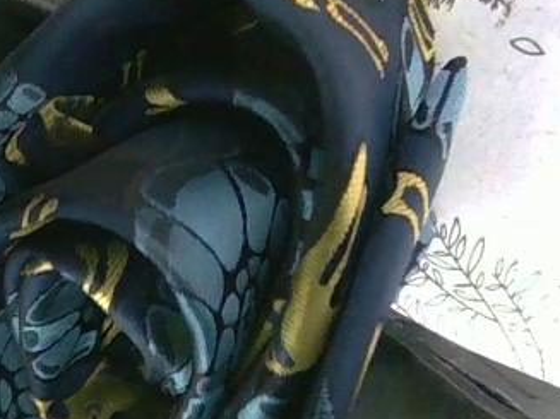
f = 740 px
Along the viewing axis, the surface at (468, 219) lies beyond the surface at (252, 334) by 1.9 inches.
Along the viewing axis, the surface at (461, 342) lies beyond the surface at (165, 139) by 2.1 inches.
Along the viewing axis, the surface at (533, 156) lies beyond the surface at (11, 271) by 1.4 inches.
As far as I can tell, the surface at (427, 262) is 6.5 inches from the camera.
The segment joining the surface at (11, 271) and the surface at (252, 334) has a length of 1.6 inches.
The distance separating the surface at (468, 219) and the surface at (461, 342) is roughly 1.1 inches.
